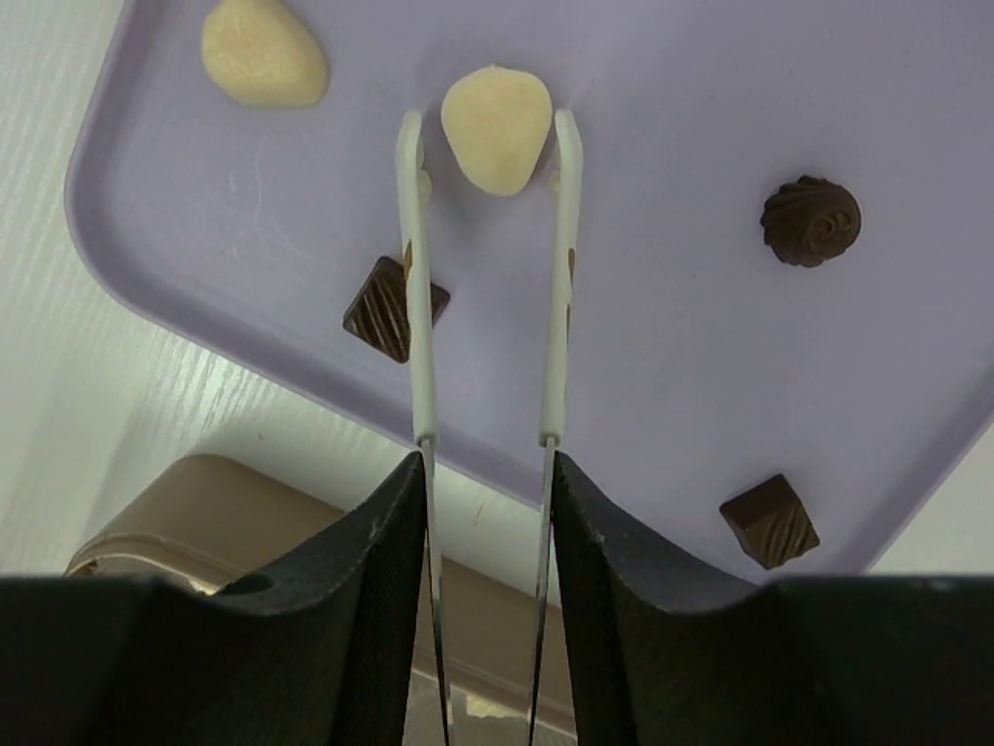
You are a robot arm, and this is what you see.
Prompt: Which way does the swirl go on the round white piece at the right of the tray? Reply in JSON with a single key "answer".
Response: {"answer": "The round swirled piece at the right is dark brown, not white, so I can't describe a white one."}

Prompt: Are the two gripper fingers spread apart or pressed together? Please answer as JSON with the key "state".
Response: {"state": "spread apart"}

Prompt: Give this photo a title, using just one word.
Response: Sweets

Prompt: For alignment with the lavender tray at pixel [668, 358], is a rightward move of the end effector required? Return a boolean.
Response: True

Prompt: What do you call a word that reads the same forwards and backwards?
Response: It is called a palindrome.

Prompt: Follow the gripper's pointing line: does it get within 1.8 centimetres of the cream chocolate at pixel [497, 129]? Return a boolean.
Response: False

